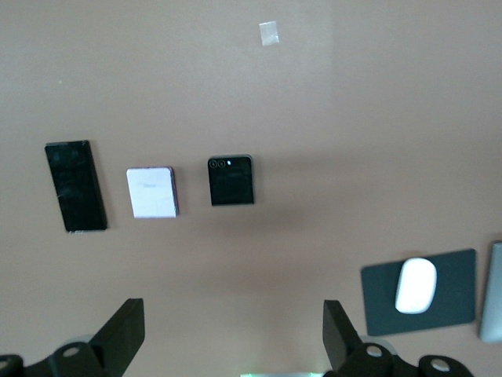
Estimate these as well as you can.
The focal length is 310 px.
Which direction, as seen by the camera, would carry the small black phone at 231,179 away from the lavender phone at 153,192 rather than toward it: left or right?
Right

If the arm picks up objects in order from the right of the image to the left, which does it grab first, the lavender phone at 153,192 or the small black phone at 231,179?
The small black phone

